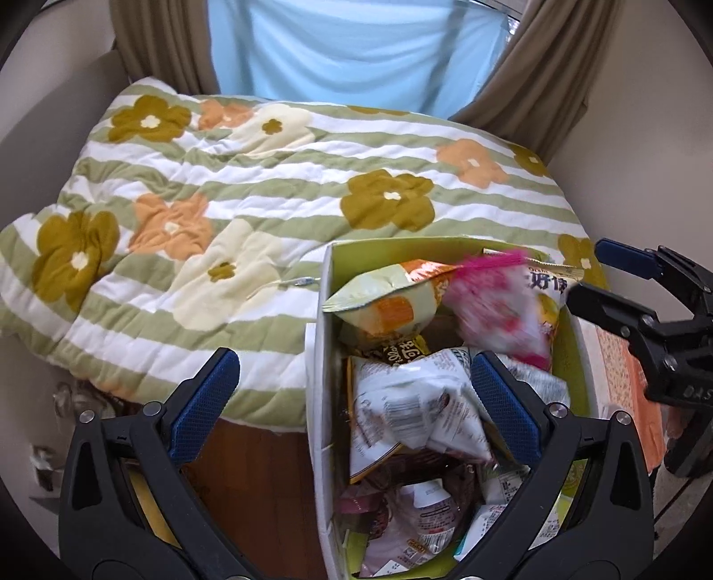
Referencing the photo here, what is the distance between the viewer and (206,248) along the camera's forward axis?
552 mm

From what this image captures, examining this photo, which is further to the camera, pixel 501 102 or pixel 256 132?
pixel 501 102

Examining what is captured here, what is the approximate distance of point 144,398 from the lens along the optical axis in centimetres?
36.9

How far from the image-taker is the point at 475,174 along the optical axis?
2.740ft

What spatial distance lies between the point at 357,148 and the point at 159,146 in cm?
62.4

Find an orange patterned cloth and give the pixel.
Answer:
(624, 370)

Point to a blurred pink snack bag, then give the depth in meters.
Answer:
(495, 308), 0.207 meters

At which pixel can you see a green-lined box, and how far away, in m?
(319, 357), 0.174 m

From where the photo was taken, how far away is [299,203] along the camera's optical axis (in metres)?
0.653

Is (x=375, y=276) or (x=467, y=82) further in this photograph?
(x=467, y=82)

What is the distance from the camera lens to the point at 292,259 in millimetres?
565

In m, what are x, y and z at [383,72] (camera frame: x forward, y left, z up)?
(1.036, -0.132, 0.951)

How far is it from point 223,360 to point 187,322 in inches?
17.43

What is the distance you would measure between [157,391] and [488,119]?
1.563 m

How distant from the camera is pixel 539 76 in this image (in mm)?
799

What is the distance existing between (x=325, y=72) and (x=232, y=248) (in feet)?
3.296

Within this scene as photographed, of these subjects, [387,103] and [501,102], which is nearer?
[501,102]

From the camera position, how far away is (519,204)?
2.631 feet

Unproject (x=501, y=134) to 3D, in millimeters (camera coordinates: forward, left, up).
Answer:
(1124, -750, 720)

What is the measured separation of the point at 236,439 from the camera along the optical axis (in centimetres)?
78.1
